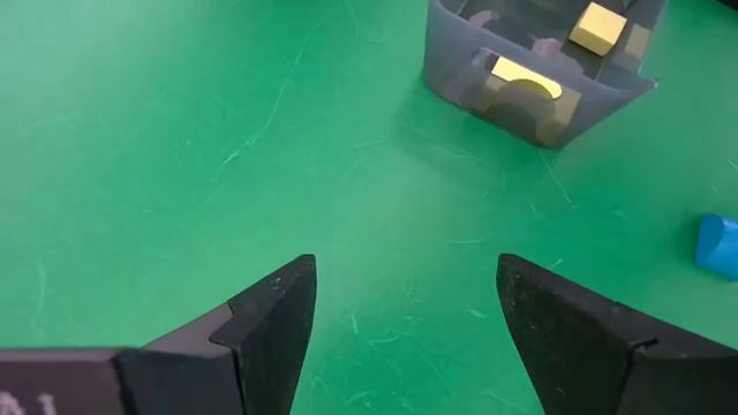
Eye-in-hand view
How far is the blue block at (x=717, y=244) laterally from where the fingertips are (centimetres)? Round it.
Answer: 22 centimetres right
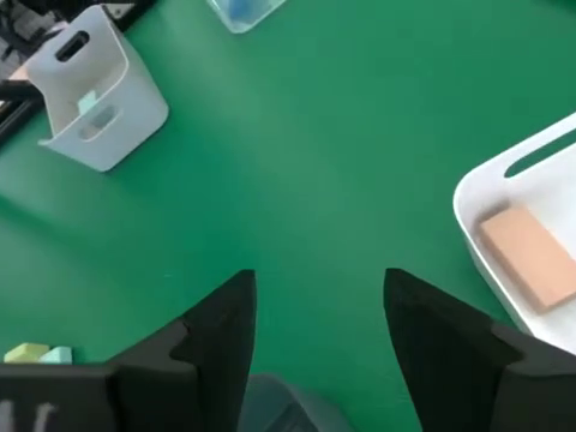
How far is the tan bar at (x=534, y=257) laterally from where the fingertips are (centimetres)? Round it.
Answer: 14 centimetres right
